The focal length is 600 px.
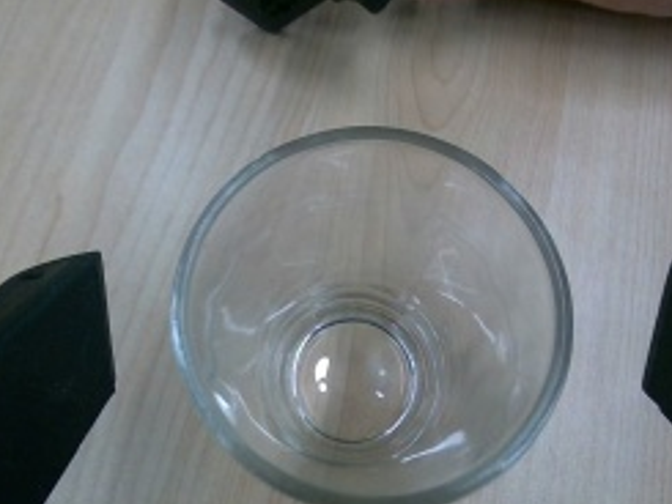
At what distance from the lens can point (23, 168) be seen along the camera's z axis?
223 millimetres

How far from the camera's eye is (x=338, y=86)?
233 mm

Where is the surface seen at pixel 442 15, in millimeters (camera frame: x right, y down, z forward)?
(43, -96, 242)

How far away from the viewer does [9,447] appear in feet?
0.223

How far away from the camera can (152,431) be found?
19.3cm

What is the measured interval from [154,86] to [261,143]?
0.166ft

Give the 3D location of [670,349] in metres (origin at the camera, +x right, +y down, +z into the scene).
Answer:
(0.051, 0.015, 0.091)

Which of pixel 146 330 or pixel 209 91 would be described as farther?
pixel 209 91

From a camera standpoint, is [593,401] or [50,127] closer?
[593,401]

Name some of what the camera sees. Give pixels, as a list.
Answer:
- clear empty drinking glass [355,376]

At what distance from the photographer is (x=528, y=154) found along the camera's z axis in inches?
8.76

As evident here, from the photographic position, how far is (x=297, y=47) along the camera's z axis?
23.8 centimetres

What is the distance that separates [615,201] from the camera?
0.711 feet

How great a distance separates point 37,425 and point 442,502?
2.23 inches

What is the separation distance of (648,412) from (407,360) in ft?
0.261

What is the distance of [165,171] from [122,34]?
66 mm

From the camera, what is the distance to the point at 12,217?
0.712ft
